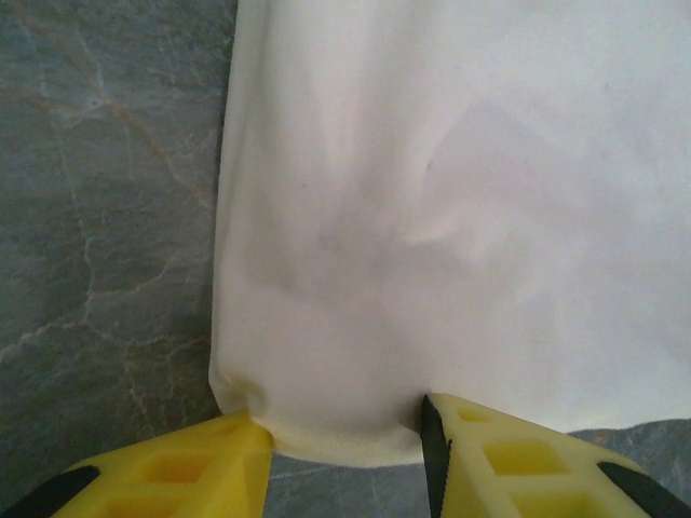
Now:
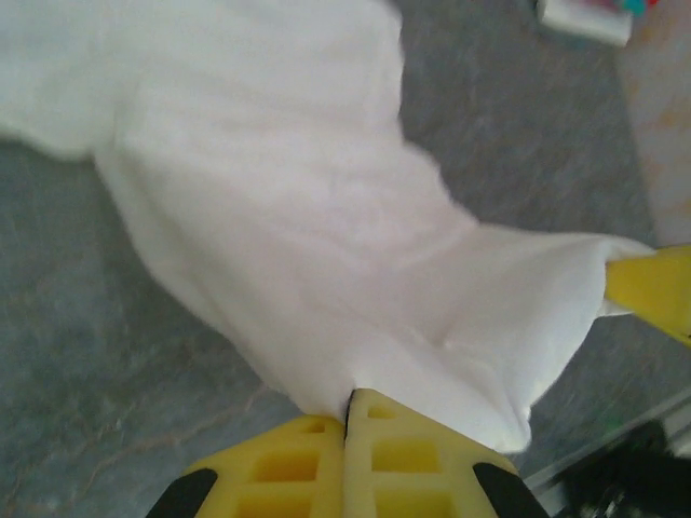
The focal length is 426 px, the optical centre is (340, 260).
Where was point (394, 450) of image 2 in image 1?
on the gripper
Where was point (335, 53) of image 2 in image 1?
out of view
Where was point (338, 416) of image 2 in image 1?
on the gripper
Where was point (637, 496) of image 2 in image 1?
out of view
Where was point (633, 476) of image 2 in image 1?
out of view
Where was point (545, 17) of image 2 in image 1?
out of view
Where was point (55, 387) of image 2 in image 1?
out of view
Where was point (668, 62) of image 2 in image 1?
out of view
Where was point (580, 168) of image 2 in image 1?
out of view
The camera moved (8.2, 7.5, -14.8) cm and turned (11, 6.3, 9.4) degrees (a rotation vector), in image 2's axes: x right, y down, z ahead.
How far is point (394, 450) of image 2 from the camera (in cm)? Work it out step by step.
Match in image 1: it moves with the camera, so can't triangulate
Depth by eye ≈ 7.1 cm
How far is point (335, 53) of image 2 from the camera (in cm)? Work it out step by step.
Match in image 1: out of view, so can't triangulate
Depth by eye ≈ 31.4 cm
